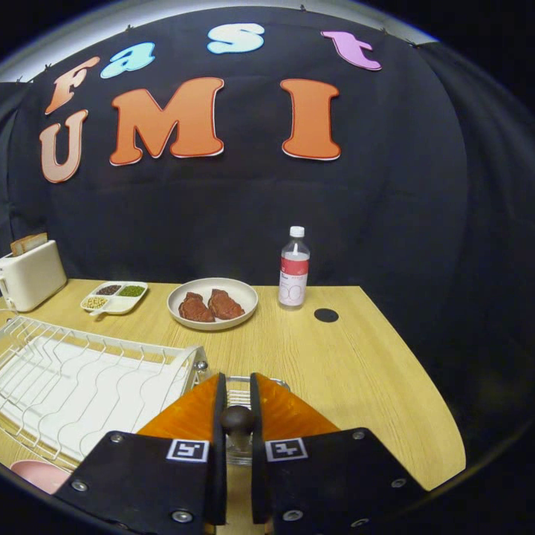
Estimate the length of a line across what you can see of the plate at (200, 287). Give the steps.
Physical size: about 18.7 cm
Opposite edges: (168, 307), (257, 301)
Size in pixels = sqrt((257 - 168)^2 + (307 - 301)^2) = 89 px
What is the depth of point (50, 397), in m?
0.227
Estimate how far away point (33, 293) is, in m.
0.459
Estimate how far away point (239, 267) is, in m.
0.662
